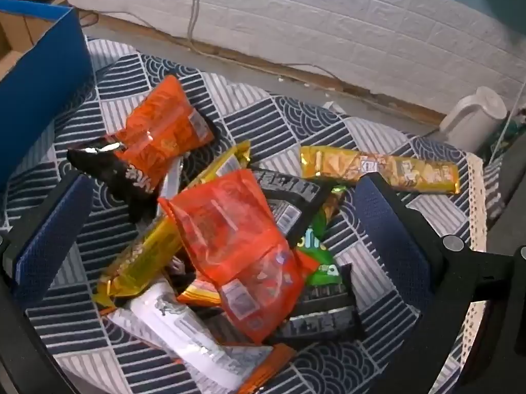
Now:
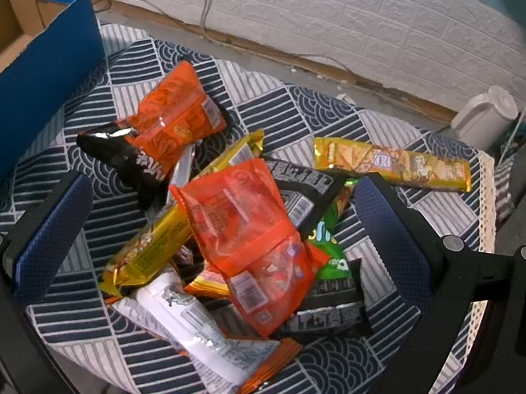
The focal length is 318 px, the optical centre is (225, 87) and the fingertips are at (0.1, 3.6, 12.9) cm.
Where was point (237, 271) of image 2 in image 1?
[228, 279]
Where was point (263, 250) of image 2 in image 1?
[252, 258]
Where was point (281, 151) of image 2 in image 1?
[269, 161]
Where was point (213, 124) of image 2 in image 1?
[200, 136]
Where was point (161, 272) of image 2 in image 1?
[153, 283]
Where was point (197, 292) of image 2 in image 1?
[189, 301]
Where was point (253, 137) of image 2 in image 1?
[240, 148]
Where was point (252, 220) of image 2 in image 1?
[241, 229]
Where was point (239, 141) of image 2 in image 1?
[227, 153]
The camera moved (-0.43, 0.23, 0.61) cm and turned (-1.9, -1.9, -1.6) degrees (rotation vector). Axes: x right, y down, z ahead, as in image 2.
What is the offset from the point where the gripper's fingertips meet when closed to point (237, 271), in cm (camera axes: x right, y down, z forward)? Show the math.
In image 1: (228, 279)
Lens distortion: too large to triangulate
Depth ≈ 22.1 cm
Right of the camera ≈ 1.0 cm
Down from the camera ≈ 14.6 cm
From the fingertips = (right, down, depth) − fingertips = (1.0, 14.6, 22.1) − (0.1, 3.6, 12.9) = (0.9, 11.0, 9.2) cm
Would the fingertips close on that exact spot? no
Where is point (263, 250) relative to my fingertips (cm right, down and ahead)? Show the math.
In image 1: (252, 258)
Lens distortion: too large to triangulate
Depth ≈ 22.8 cm
Right of the camera ≈ 3.0 cm
Down from the camera ≈ 13.0 cm
From the fingertips = (right, down, depth) − fingertips = (3.0, 13.0, 22.8) − (0.1, 3.6, 12.9) = (2.9, 9.4, 9.9) cm
Would the fingertips close on that exact spot? no
